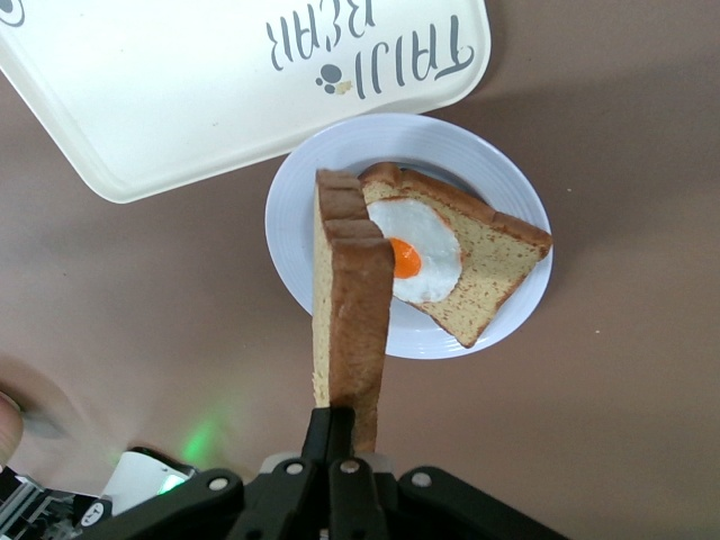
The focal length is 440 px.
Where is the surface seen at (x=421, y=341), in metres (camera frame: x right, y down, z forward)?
(0.052, 0.062, 0.384)

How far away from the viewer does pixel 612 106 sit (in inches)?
10.40

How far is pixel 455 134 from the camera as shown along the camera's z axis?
0.27 m

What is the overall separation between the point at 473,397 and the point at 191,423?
46.5 cm

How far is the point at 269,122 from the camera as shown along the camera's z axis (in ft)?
1.09

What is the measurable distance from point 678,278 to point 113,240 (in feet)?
1.73

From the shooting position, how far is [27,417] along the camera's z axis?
89.1 cm

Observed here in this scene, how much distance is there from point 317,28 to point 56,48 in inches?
8.87

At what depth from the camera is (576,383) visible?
1.325ft

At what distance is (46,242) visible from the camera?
1.656 ft

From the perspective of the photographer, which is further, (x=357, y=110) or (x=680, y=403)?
(x=680, y=403)

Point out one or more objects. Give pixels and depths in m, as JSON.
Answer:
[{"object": "egg-topped slice", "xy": [451, 263], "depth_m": 0.309}]

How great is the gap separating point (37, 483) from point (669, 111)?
157.0cm

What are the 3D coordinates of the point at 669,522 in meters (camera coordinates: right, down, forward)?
(0.349, 0.284, 0.490)

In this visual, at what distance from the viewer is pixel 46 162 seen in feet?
1.40

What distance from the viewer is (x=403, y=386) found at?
0.48 meters

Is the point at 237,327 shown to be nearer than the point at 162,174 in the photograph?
No

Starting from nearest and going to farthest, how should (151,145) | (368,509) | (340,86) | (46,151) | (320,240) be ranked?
(368,509)
(320,240)
(340,86)
(151,145)
(46,151)
